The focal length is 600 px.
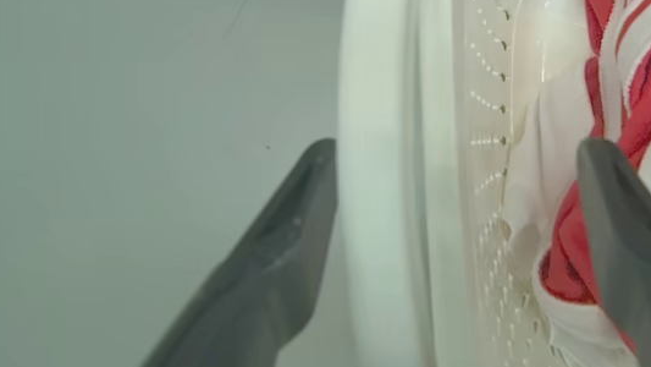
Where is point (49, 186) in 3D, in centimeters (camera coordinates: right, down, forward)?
(-12.3, 0.1, 30.3)

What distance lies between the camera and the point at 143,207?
0.29 meters

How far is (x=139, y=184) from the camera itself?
291 millimetres

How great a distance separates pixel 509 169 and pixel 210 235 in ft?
0.48

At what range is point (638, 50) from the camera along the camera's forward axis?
150 mm

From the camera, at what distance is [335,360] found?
0.890ft

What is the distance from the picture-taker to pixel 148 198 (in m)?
0.29

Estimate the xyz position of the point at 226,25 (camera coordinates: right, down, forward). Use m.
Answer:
(-0.043, -0.071, 0.278)

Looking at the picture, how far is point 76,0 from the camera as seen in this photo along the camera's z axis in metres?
0.30

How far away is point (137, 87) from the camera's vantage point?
291 mm

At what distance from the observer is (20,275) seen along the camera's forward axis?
308 millimetres

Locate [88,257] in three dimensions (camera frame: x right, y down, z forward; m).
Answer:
(-0.104, 0.033, 0.299)

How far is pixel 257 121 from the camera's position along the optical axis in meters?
0.28
